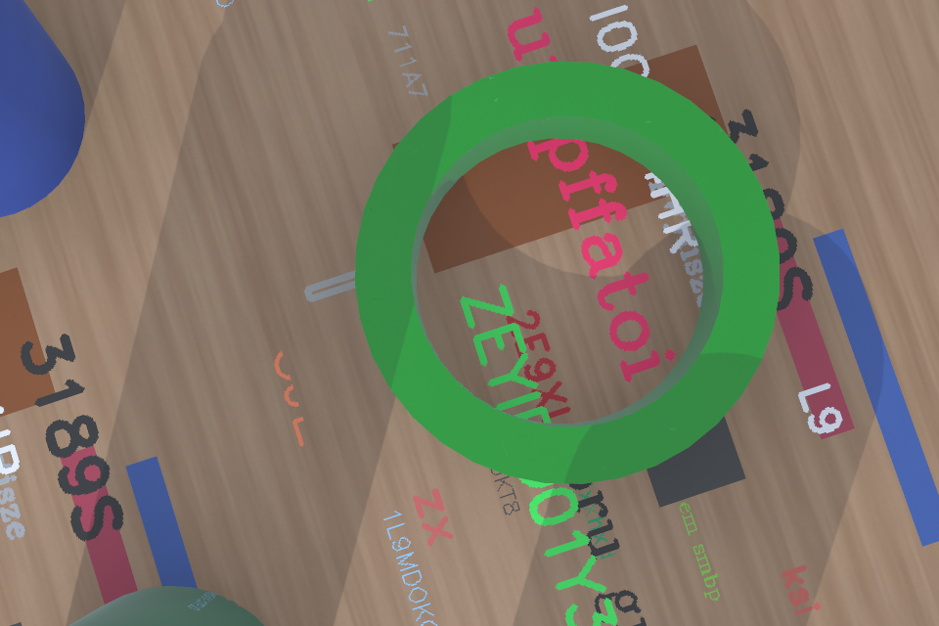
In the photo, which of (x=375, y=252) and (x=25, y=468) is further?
(x=25, y=468)

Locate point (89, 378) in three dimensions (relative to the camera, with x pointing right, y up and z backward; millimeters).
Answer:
(-100, -17, -286)

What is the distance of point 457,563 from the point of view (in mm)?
282

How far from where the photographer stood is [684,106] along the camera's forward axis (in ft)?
0.872

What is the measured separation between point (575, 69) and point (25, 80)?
127 millimetres

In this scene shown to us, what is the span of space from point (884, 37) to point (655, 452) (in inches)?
5.13

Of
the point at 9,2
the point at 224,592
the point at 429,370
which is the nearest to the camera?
the point at 9,2

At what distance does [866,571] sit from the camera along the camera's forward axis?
0.282m

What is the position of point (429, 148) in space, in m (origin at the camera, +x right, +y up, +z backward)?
(-0.010, 0.040, -0.265)

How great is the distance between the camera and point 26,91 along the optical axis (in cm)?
23.8

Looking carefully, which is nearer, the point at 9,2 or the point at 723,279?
the point at 9,2

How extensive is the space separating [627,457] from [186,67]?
15.5 cm

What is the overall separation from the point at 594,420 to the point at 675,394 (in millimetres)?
29

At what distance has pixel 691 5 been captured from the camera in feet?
0.958

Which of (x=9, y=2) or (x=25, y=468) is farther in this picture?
(x=25, y=468)

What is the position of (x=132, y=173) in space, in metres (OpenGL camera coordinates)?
(-0.090, 0.037, -0.290)

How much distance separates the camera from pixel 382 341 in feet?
0.860

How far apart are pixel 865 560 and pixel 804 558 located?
1.6 cm

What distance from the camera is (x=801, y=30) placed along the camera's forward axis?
0.291m

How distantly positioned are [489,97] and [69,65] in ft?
0.381

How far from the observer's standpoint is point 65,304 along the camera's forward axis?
28.7cm

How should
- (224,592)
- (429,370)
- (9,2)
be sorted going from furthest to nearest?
(224,592), (429,370), (9,2)

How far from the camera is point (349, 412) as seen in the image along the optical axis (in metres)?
0.285
